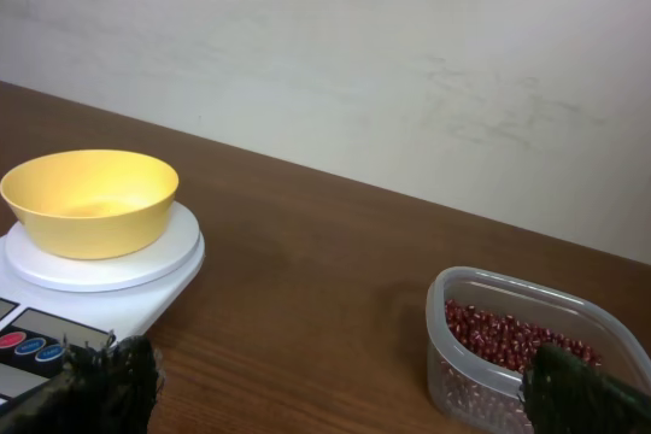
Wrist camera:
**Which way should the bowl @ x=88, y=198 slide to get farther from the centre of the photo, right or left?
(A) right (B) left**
B

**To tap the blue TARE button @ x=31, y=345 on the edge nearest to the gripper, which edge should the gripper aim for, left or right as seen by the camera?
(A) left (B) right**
B

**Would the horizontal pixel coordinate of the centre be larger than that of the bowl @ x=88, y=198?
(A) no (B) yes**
B

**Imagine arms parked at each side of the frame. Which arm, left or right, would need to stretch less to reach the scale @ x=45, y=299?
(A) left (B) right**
A

